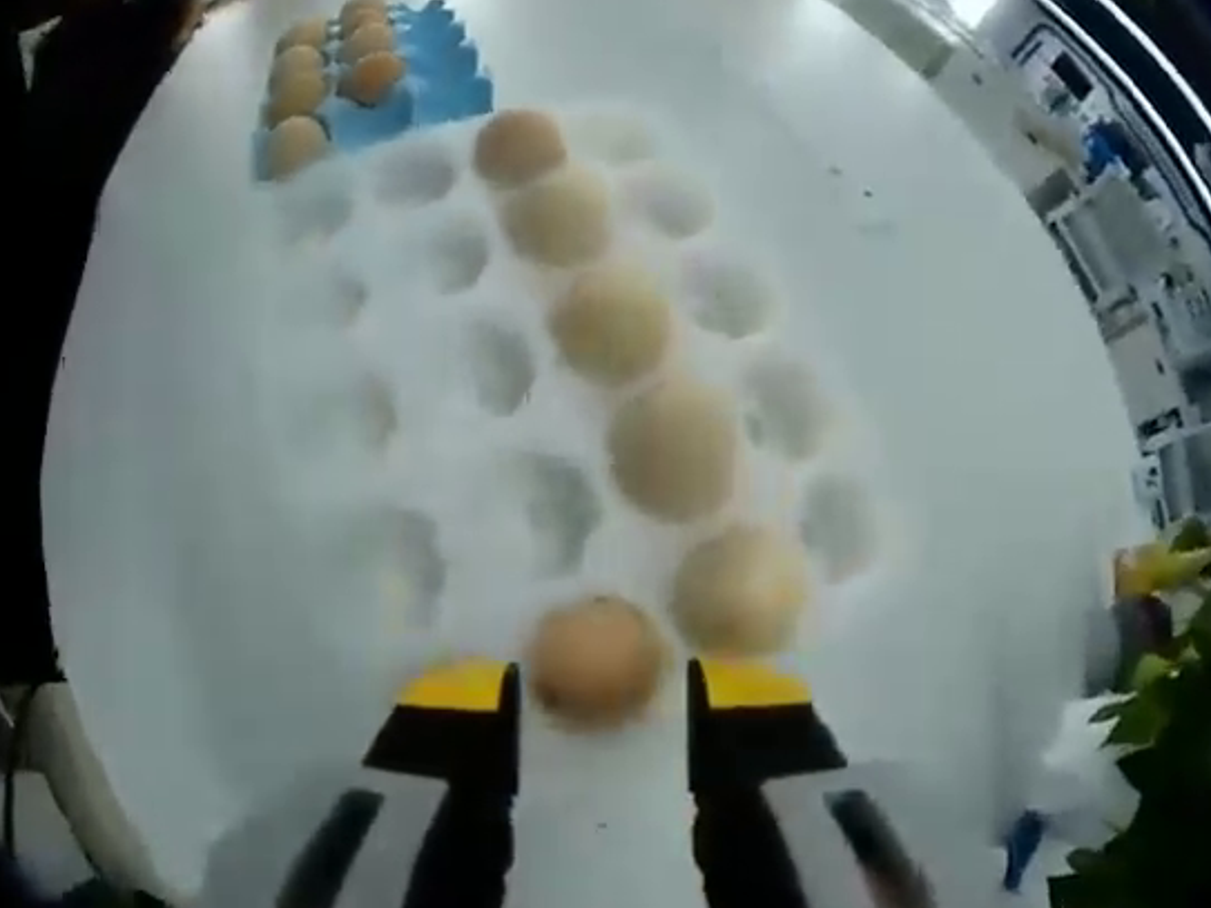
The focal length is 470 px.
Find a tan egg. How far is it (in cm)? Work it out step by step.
Pixel: (674, 433)
Edges: (672, 378), (672, 520)
Span in pixels = 520 - 378 = 142 px
Actual span ≈ 4.7 cm
Depth = focal length × actual span / span in pixels = 470 × 4.7 / 142 = 15.6 cm
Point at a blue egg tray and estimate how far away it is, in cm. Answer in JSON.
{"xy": [447, 88], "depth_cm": 20.9}
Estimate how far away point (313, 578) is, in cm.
14.7
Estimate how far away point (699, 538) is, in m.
0.146
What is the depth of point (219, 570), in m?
0.139
